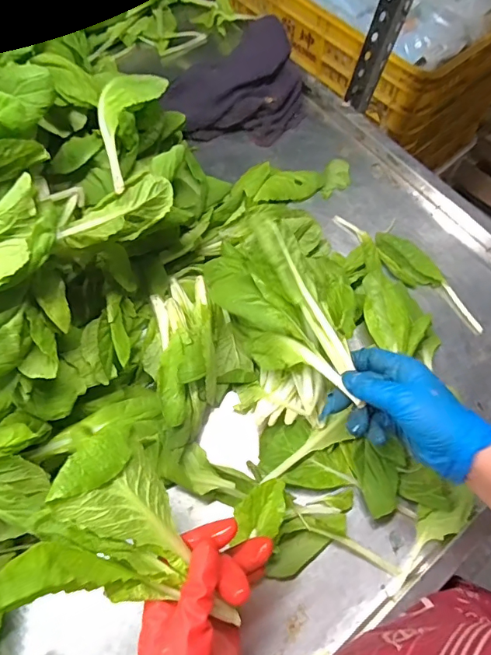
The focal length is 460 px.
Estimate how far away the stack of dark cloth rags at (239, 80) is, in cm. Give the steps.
Endpoints: (164, 108), (280, 22)
True size: about 20.0 cm
Size in the image = sqrt((280 - 164)^2 + (108 - 22)^2) = 144 px
Depth = focal length * true size / size in the image = 460 * 20.0 / 144 = 63.9 cm
